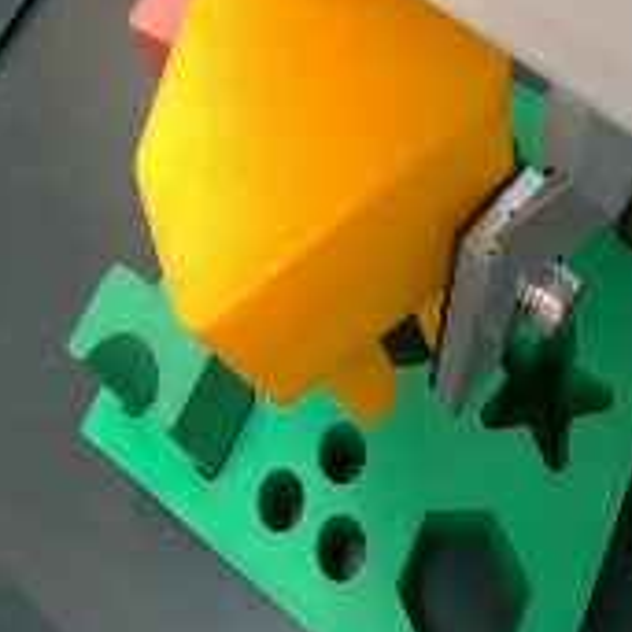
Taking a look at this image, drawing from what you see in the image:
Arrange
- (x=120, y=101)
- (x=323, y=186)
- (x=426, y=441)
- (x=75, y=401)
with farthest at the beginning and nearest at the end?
1. (x=120, y=101)
2. (x=75, y=401)
3. (x=426, y=441)
4. (x=323, y=186)

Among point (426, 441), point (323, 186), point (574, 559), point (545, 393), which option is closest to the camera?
point (323, 186)

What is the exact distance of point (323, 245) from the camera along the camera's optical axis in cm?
10.6

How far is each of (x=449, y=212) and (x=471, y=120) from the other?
1.7 centimetres

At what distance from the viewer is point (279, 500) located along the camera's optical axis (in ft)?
0.921

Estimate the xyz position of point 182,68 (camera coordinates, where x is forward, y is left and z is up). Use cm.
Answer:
(11.9, 2.7, 3.7)

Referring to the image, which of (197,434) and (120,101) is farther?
(120,101)

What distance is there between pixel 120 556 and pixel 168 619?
0.040 metres

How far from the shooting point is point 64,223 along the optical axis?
39.7 centimetres

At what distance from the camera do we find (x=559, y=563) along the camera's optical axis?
8.86 inches

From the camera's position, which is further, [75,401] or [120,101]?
[120,101]

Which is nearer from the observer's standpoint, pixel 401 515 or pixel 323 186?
pixel 323 186

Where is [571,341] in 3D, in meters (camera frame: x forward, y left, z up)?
(0.262, -0.117, -0.009)

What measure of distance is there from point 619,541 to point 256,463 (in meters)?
0.166

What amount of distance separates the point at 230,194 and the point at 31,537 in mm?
283

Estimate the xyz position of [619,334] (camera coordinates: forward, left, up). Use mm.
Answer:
(252, -134, -6)

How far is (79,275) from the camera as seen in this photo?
0.380m

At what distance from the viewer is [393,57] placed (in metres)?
0.107

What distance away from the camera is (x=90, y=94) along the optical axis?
1.423ft

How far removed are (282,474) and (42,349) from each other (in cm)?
19.2

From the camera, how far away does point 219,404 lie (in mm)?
246

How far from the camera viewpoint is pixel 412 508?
24.3cm
